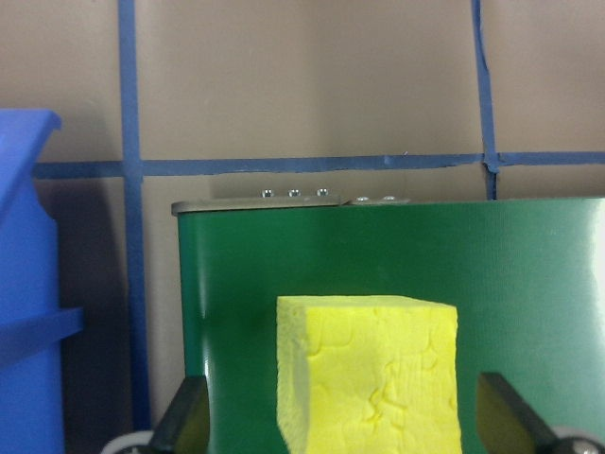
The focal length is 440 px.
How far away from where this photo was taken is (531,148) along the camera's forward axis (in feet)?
1.159

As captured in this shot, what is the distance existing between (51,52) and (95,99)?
0.045 meters

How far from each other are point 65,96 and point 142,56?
0.198 feet

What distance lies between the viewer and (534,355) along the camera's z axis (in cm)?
26.1

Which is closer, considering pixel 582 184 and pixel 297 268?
pixel 297 268

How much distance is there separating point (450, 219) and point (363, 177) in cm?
8.6

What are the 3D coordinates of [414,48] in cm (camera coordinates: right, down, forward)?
(8.6, -14.2, 34.8)

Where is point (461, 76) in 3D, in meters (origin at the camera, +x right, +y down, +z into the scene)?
(0.125, -0.121, 0.351)

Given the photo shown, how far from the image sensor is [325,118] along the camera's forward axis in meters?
0.332

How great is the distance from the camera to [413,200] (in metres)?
0.332

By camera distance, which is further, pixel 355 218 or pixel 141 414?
pixel 141 414

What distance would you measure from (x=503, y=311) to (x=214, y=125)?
0.231 m

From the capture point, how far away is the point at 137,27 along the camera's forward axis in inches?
12.51

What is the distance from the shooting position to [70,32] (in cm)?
31.1

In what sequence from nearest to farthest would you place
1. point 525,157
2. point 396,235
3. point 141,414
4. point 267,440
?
point 267,440
point 396,235
point 141,414
point 525,157

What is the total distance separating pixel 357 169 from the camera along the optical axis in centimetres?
33.0

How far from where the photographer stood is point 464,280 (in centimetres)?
26.0
